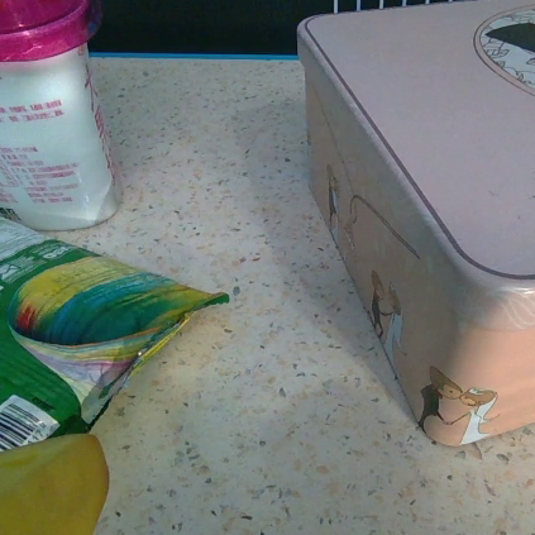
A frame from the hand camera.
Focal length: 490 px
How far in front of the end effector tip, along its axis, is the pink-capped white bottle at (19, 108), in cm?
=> 13.3 cm.
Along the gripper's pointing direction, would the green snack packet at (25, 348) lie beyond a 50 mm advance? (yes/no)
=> Yes.
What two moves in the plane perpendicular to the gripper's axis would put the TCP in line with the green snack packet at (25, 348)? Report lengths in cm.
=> 10.8 cm left and 2.1 cm down.
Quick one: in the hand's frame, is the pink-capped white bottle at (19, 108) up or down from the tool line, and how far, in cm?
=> 4.7 cm up.
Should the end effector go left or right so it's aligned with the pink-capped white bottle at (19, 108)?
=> Left.
